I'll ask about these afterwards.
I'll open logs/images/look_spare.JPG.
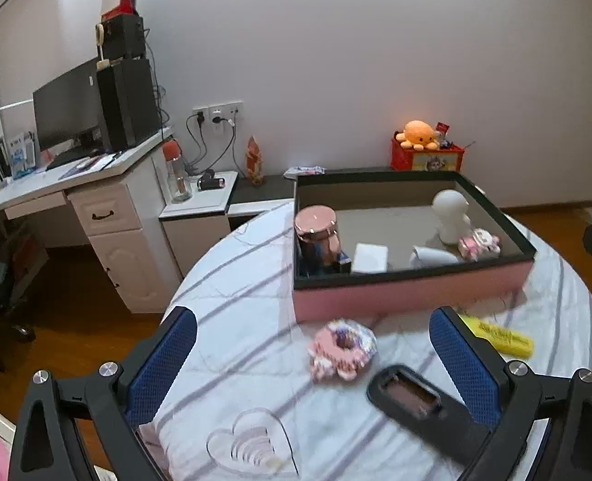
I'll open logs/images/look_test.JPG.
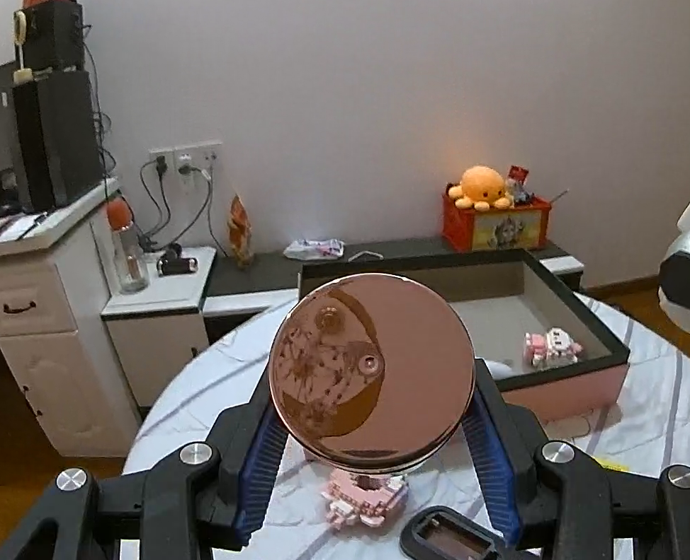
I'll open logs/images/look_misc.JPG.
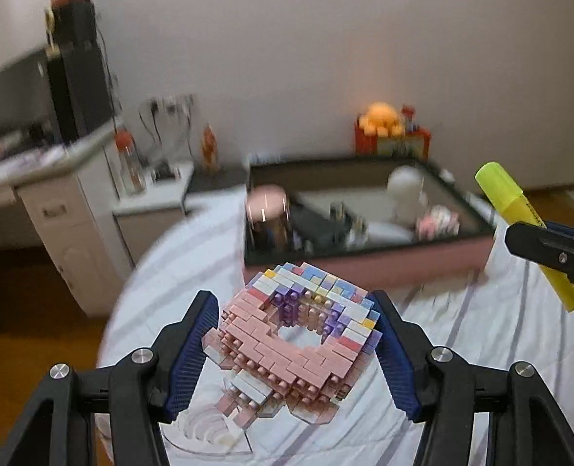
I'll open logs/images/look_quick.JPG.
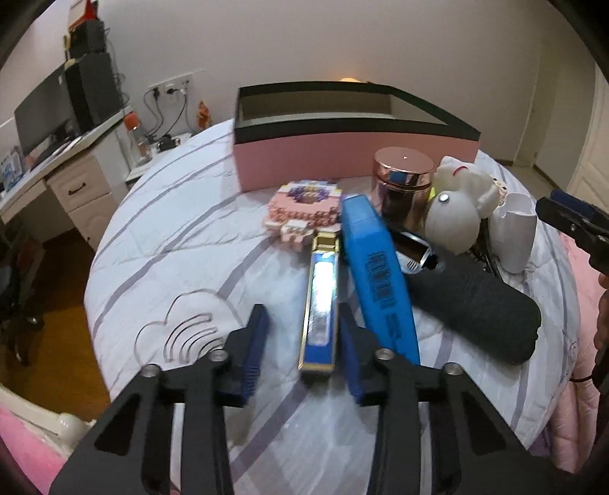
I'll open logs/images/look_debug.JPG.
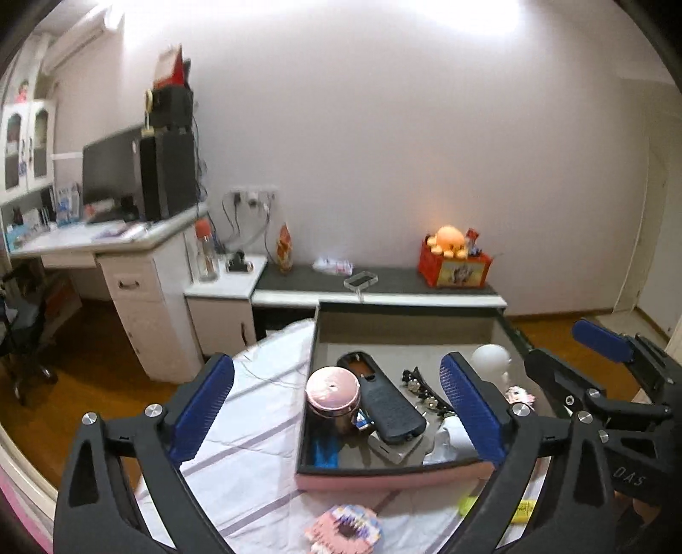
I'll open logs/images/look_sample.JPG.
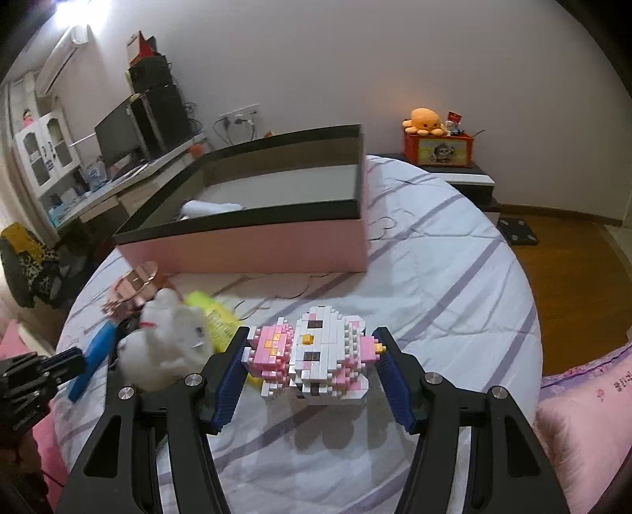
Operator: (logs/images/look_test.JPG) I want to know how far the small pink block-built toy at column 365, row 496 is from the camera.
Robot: ~26.2 centimeters.
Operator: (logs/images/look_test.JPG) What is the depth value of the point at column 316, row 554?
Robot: ~24.1 centimeters.
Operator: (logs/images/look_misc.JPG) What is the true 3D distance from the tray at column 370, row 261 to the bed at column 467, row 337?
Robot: ~12.5 centimeters.
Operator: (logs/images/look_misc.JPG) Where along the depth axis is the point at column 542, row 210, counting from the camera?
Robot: ~167.4 centimeters.
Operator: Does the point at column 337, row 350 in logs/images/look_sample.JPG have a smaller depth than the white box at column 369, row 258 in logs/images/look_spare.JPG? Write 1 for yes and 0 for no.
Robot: 1
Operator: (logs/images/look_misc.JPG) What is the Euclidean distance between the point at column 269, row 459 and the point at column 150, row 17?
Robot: ~146.0 centimeters.
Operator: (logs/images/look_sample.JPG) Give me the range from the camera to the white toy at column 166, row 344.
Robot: ~11.2 centimeters.
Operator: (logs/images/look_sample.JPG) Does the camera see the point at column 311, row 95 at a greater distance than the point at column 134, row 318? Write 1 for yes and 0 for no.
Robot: 1
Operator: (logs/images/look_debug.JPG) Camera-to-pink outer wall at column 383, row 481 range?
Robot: ~16.0 centimeters.
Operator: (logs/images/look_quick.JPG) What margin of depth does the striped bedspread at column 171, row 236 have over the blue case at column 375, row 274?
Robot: ~4.9 centimeters.
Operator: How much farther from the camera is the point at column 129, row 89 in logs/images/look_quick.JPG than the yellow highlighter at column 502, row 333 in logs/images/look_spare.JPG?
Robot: 56.4 centimeters.
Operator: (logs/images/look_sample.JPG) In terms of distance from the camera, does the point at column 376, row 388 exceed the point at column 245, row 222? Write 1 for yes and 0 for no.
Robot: 0
